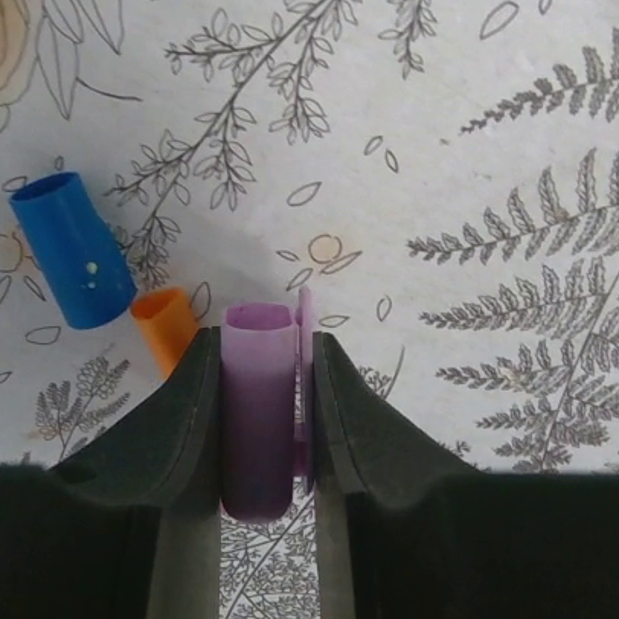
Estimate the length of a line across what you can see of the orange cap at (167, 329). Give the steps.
Physical size ≈ 1.2 cm
Endpoints: (146, 341), (195, 316)
Apparent size = √((195 - 146)² + (341 - 316)²) = 55 px
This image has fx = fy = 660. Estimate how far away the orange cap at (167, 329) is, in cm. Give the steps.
Distance = focal length · physical size / apparent size = 660 · 1.2 / 55 = 14.4 cm
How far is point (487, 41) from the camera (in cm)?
12.8
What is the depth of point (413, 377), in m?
0.166
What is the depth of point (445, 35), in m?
0.127
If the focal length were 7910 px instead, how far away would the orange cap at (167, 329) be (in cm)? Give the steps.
Distance = focal length · physical size / apparent size = 7910 · 1.2 / 55 = 172.6 cm
